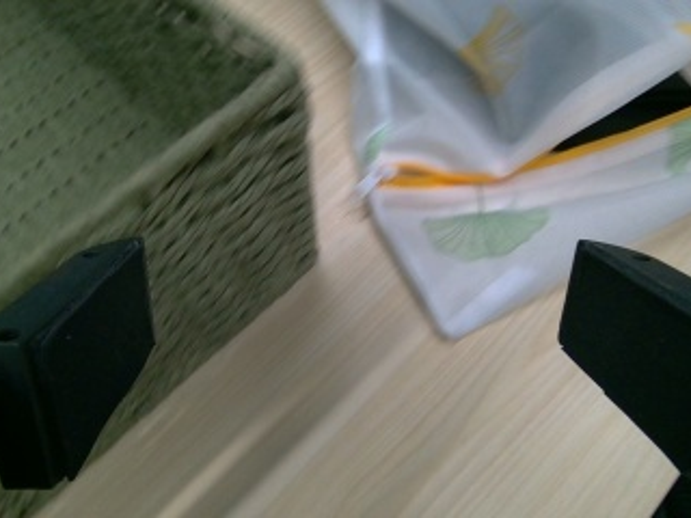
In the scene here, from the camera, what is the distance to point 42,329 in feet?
0.203

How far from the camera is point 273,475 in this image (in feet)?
0.642

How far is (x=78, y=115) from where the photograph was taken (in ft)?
0.909

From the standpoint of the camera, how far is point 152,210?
0.126m

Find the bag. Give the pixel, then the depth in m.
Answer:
(558,119), 0.245 m

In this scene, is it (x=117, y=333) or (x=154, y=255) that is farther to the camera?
(x=154, y=255)

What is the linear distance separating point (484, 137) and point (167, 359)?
7.87 inches

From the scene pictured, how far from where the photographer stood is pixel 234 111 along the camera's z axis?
0.413 ft

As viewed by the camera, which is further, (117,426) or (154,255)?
(117,426)

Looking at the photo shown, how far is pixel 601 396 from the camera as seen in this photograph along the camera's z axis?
205 millimetres

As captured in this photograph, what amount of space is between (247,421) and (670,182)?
243 mm

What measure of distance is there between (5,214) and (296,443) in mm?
202

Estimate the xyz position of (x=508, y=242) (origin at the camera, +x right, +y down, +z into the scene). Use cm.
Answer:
(8.1, -0.8, 23.7)

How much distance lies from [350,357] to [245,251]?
0.245 ft

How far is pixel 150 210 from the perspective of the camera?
0.409ft

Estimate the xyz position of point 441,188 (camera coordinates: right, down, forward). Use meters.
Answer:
(0.051, -0.037, 0.251)

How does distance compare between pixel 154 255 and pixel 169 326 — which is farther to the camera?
pixel 169 326

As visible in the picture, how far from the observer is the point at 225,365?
21.6cm
